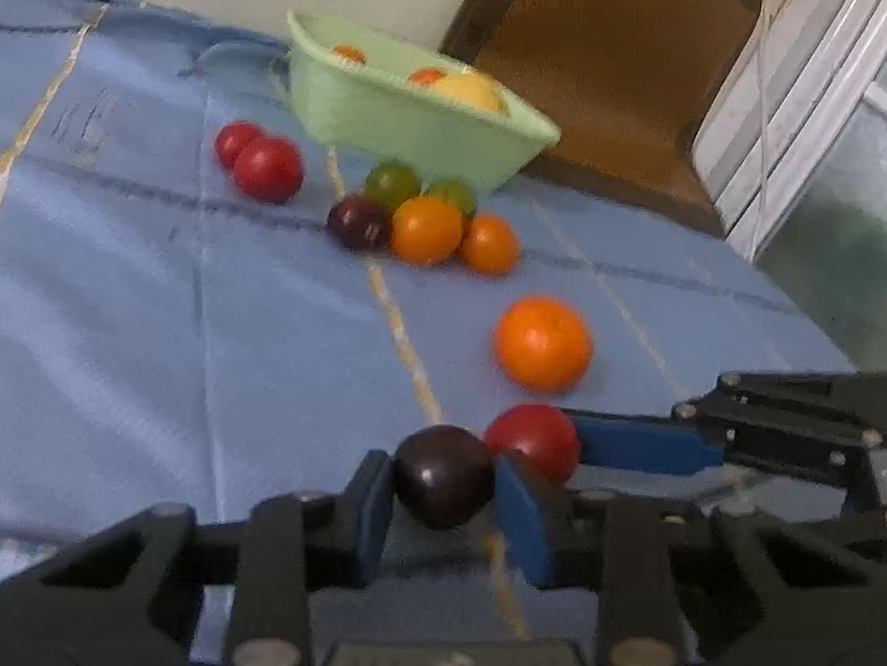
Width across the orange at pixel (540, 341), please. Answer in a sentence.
The width across the orange at pixel (540, 341) works out to 3.8 centimetres.
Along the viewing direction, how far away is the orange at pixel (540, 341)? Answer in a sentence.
The orange at pixel (540, 341) is at a depth of 23.3 centimetres.
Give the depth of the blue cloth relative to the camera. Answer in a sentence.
Along the camera's viewing axis, the blue cloth is 17.6 centimetres out.
